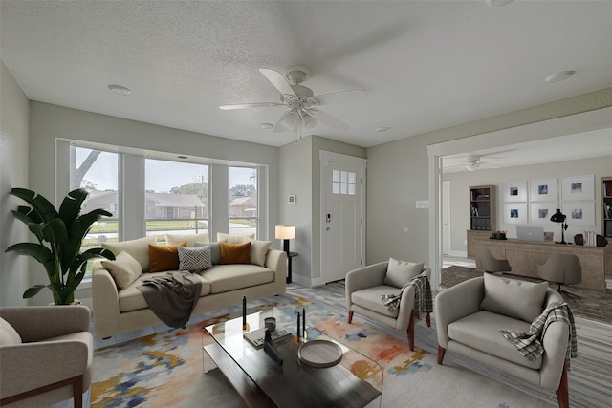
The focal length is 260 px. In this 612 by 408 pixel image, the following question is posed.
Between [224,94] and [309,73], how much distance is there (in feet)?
3.43

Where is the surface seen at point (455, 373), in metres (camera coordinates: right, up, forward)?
(1.24, -1.40, 2.14)

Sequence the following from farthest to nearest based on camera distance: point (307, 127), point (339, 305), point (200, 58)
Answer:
point (339, 305) → point (307, 127) → point (200, 58)

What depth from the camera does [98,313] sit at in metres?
2.59

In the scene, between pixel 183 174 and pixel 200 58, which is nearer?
pixel 200 58

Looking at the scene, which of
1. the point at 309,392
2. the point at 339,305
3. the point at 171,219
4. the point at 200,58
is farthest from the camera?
the point at 171,219

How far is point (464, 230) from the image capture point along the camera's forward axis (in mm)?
7445

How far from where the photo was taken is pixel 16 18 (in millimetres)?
1748

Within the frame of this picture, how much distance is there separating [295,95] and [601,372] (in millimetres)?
3502

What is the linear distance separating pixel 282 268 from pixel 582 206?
21.9 ft

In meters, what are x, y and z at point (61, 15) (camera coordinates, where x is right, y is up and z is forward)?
(-1.63, 1.26, 1.72)

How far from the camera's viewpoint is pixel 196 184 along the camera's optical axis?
15.4 ft

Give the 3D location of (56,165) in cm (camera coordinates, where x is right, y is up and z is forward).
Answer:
(-322, 49, 334)

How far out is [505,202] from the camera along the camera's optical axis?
22.3ft

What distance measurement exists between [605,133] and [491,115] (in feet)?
6.72

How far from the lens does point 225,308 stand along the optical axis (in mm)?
3453

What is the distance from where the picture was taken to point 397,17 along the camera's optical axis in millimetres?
1738

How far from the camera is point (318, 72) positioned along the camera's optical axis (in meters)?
2.42

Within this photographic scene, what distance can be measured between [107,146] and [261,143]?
8.00 feet

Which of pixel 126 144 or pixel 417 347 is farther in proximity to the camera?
pixel 126 144

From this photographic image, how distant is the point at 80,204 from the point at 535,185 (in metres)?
8.79

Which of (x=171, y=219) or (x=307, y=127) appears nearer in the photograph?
(x=307, y=127)

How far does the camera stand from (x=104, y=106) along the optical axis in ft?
10.7
